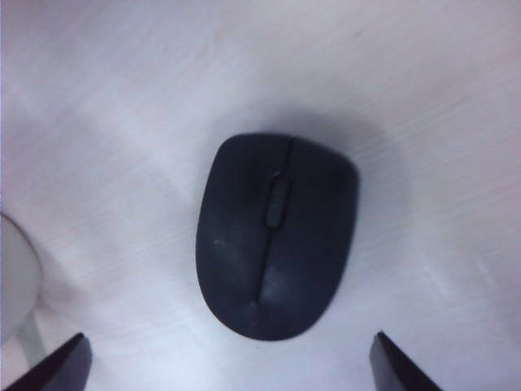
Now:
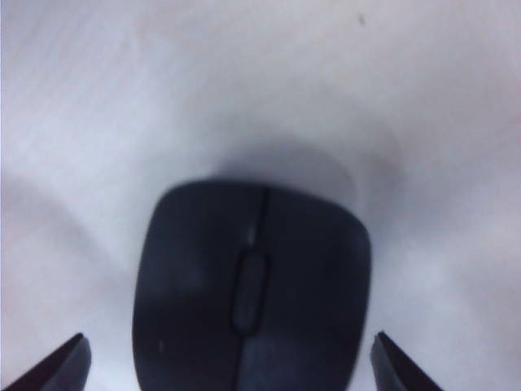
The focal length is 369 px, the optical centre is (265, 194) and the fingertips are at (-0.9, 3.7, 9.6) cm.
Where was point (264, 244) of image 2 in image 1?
[288, 174]
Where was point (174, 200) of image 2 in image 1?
[230, 145]
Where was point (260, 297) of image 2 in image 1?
[284, 208]
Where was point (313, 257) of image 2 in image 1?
[320, 184]
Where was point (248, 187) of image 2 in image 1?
[280, 136]
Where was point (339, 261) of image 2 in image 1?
[337, 190]
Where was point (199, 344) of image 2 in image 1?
[241, 242]
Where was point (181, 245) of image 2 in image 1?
[234, 174]
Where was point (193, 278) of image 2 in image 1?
[240, 197]
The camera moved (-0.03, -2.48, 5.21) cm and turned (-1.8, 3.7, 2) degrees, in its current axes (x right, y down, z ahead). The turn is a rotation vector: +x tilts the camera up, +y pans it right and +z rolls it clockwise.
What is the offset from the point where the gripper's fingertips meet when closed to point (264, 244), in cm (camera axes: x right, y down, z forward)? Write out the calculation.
Match in image 1: (288, 174)
Lens distortion: small
With the camera's turn undone = (288, 174) rotated by (1.8, -3.7, -2) degrees = (263, 162)
Parallax in y = 162 - 244 = -82 px
Pixels from centre = 162 - 194 = -32 px
Depth = (focal length × move down - pixels from centre × move ahead) / parallax = (369 × (-2.48) - (-32) × 5.21) / (-82) = (-915.12 - (-166.72)) / (-82) = -748.4 / (-82) = 9.1 cm
Right of the camera = (x - centre x) × depth / focal length = (264 - 265) × 9.1 / 369 = 0.0 cm
Down from the camera = (y - centre y) × depth / focal length = (244 - 194) × 9.1 / 369 = 1.2 cm
Offset = (right, down, depth) - fingertips = (0.0, 1.2, 9.1) - (-0.9, 3.7, 9.6) = (0.9, -2.5, -0.5) cm
Between the fingers? no
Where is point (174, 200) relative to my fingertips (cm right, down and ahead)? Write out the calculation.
Match in image 1: (230, 145)
Lens distortion: small
With the camera's turn undone = (230, 145) rotated by (1.8, -3.7, -2) degrees = (204, 134)
Parallax in y = 134 - 200 = -66 px
Pixels from centre = 134 - 194 = -60 px
Depth = (focal length × move down - pixels from centre × move ahead) / parallax = (369 × (-2.48) - (-60) × 5.21) / (-66) = (-915.12 - (-312.6)) / (-66) = -602.52 / (-66) = 9.1 cm
Right of the camera = (x - centre x) × depth / focal length = (174 - 265) × 9.1 / 369 = -2.2 cm
Down from the camera = (y - centre y) × depth / focal length = (200 - 194) × 9.1 / 369 = 0.1 cm
Offset = (right, down, depth) - fingertips = (-2.2, 0.1, 9.1) - (-0.9, 3.7, 9.6) = (-1.3, -3.6, -0.5) cm
Between the fingers? no
